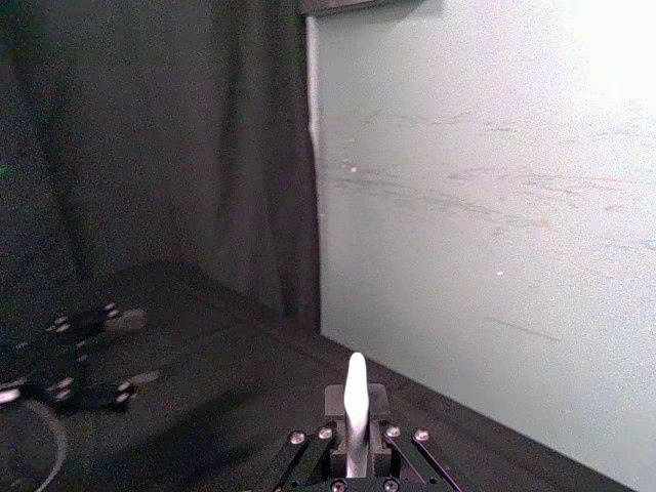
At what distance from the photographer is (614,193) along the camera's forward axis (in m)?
0.561

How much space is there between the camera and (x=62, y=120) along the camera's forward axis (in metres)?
0.669

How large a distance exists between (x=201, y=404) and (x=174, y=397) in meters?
0.036

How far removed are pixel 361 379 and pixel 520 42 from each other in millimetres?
621

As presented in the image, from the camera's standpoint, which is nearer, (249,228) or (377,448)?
(377,448)

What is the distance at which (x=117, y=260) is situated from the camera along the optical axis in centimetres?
80.7

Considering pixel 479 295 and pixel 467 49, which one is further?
pixel 479 295

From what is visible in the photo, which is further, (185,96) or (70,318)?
(185,96)

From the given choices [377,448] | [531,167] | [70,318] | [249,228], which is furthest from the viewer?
[249,228]

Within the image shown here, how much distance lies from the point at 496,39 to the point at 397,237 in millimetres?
383

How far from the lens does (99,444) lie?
0.400 metres

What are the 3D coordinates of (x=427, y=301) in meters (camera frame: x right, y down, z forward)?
(0.203, 0.111, 0.813)

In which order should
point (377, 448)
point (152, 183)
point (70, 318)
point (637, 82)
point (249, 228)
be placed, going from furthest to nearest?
point (249, 228) > point (152, 183) > point (637, 82) > point (70, 318) > point (377, 448)

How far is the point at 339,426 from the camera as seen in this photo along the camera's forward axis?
0.139 meters

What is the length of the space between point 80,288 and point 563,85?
866 mm

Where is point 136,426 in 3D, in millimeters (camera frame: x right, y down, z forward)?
(-201, 191, 423)

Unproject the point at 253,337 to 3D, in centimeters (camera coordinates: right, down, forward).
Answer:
(-10.6, 13.1, 58.1)

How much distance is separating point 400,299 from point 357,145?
33.6 cm

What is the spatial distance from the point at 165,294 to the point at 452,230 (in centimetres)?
52.9

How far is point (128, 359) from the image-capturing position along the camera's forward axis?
536mm

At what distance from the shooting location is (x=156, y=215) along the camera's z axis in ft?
2.696

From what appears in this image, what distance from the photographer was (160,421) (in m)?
0.431

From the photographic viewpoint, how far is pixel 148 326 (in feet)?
2.013
